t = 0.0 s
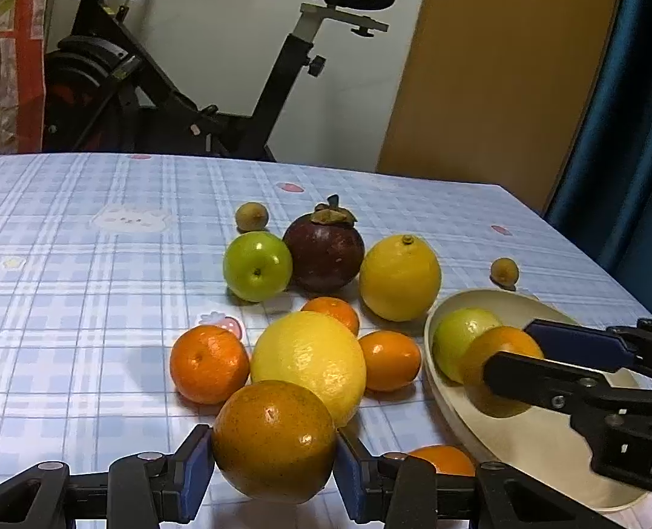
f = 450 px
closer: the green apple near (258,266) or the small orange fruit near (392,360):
The small orange fruit.
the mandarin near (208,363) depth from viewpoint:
191 mm.
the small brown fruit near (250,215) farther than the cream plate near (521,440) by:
122 mm.
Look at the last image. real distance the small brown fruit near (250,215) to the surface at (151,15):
1104 mm.
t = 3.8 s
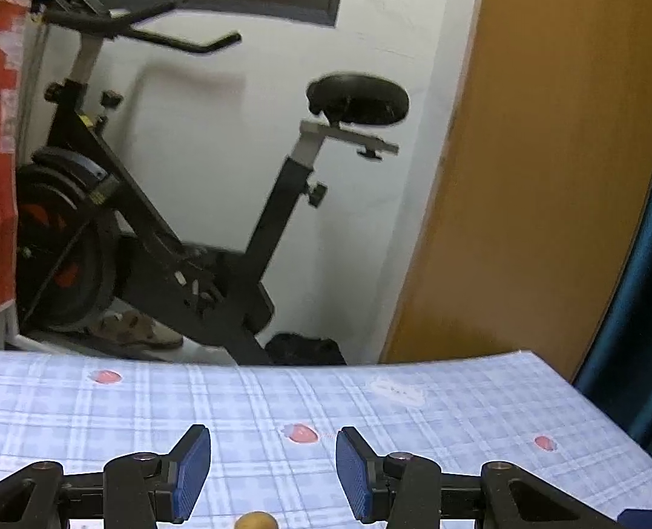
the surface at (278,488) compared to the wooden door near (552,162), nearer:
The surface at (278,488).
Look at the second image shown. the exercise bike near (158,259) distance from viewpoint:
803 mm.
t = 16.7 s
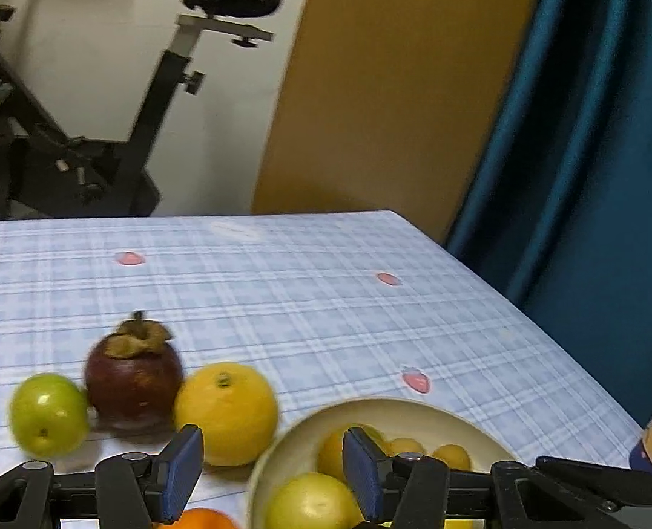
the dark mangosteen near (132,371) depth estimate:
196 mm.
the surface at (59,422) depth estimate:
170 mm.
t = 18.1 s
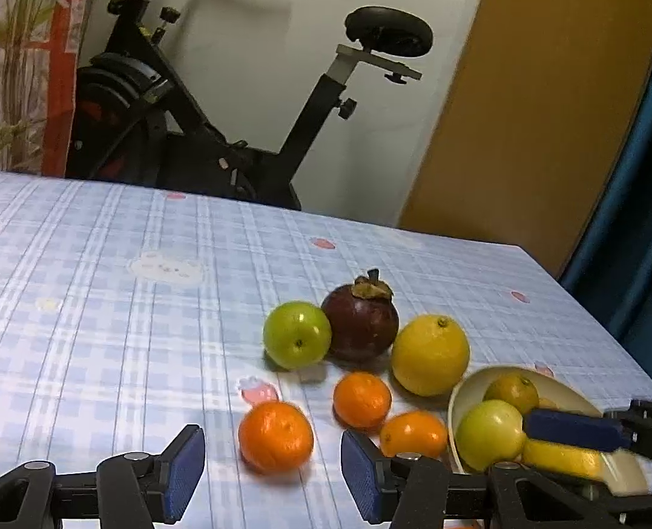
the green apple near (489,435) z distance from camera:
236 mm.
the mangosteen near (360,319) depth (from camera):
291 mm.
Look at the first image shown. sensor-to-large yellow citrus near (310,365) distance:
187 mm.
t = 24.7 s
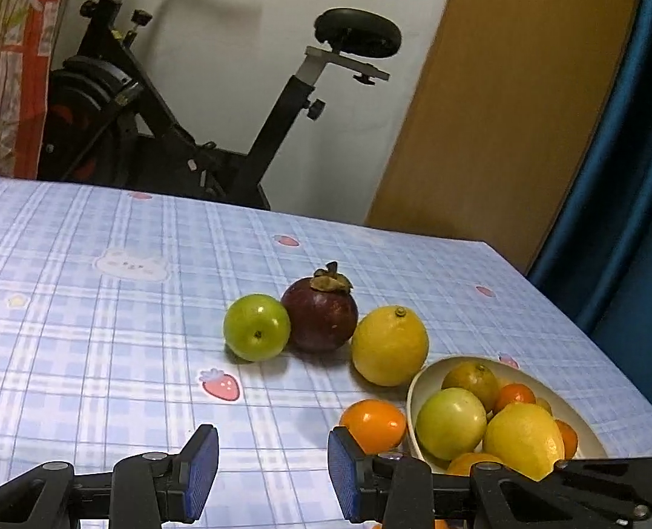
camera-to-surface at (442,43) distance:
617 mm.
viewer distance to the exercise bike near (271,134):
1010 mm.
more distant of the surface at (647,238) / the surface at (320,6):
The surface at (320,6).
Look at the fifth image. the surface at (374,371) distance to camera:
290 mm.
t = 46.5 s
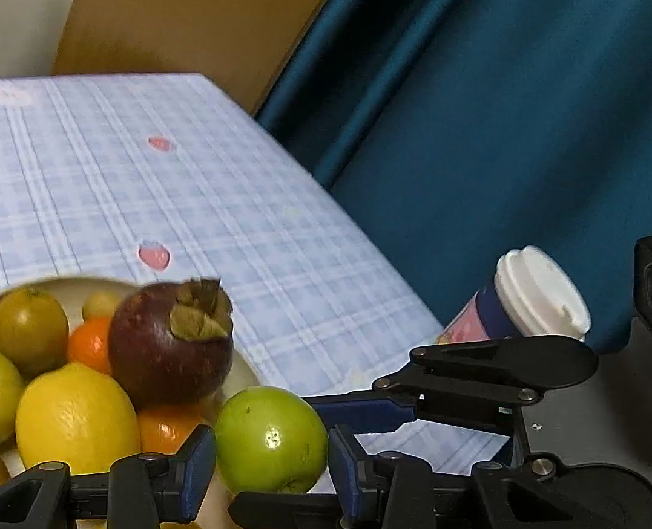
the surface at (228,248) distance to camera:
287 mm.
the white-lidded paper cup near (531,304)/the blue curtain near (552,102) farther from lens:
The blue curtain.
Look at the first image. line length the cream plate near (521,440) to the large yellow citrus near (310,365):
137 mm.
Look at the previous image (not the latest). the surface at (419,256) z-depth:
563 mm.
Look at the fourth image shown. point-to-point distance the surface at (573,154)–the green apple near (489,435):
571 mm.
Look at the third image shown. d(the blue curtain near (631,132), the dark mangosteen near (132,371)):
555 mm.
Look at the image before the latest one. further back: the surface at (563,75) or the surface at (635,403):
The surface at (563,75).
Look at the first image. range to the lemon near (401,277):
270 mm.
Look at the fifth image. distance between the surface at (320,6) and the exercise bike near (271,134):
459 mm.
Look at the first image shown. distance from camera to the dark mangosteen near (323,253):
284 mm.
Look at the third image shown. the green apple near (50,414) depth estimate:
168 mm.
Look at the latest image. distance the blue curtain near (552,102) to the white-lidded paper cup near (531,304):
237 mm.
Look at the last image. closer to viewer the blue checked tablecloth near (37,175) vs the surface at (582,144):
The blue checked tablecloth near (37,175).
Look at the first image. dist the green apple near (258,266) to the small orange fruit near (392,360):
95 mm.
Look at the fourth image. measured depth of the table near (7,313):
242 mm.
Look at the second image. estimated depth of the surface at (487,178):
534 mm.
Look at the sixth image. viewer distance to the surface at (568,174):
387 mm.
